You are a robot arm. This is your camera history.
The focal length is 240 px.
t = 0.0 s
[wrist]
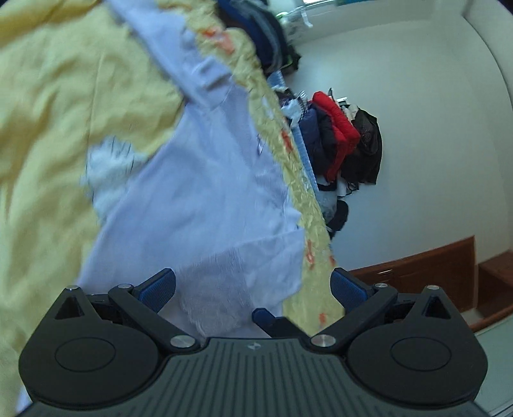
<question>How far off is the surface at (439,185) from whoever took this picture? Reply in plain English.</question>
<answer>Somewhere near 1908 mm.</answer>
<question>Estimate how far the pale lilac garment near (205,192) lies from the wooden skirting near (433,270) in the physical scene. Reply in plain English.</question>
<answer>Roughly 2690 mm in a straight line.</answer>
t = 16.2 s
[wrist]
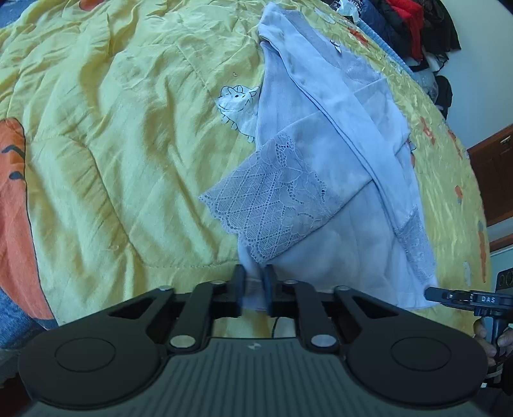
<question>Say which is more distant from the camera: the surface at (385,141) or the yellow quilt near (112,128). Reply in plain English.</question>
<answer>The surface at (385,141) is the more distant one.</answer>
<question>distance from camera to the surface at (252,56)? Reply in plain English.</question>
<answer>The surface at (252,56) sits about 231 mm away.</answer>
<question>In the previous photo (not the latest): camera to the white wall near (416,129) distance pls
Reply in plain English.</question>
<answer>1943 mm or so.</answer>
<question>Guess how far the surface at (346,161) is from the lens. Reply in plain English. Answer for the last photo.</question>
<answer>It's about 246 mm away.</answer>
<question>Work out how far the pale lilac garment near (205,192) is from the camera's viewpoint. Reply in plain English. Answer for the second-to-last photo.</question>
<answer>Depth: 242 mm.</answer>
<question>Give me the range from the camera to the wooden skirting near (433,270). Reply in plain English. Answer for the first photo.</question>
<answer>Maybe 1978 mm.</answer>
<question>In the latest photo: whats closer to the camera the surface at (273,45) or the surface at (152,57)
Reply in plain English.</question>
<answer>The surface at (152,57) is closer.</answer>
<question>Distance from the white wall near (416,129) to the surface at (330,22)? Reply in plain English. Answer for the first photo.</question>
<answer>My estimate is 1503 mm.</answer>
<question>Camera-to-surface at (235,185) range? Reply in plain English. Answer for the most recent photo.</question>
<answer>About 173 mm from the camera.</answer>
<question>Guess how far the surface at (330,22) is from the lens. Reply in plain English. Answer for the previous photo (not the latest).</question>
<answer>Its depth is about 1944 mm.</answer>
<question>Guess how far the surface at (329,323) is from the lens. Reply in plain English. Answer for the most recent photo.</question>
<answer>Approximately 67 mm.</answer>
